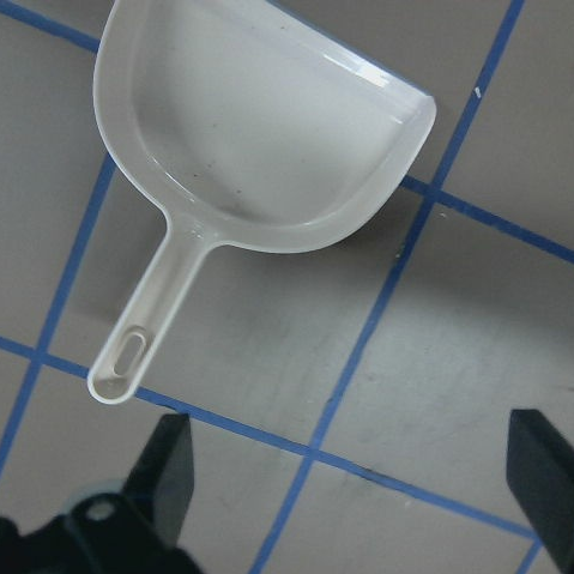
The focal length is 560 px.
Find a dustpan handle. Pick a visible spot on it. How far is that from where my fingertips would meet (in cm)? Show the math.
Where the fingertips would meet: pixel (349, 422), depth ≈ 15.9 cm
Dustpan handle: pixel (122, 362), depth ≈ 38.2 cm
Ahead = object depth - fingertip depth = 38.2 - 15.9 = 22.3 cm
Right of the fingertips ≈ -13.8 cm
Down from the fingertips ≈ 1.4 cm
Straight-line distance = √(ahead² + right² + down²) = √(22.3² + (-13.8)² + 1.4²) = 26.3 cm
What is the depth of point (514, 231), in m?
0.46
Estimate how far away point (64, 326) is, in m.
0.44
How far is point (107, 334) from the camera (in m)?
0.45
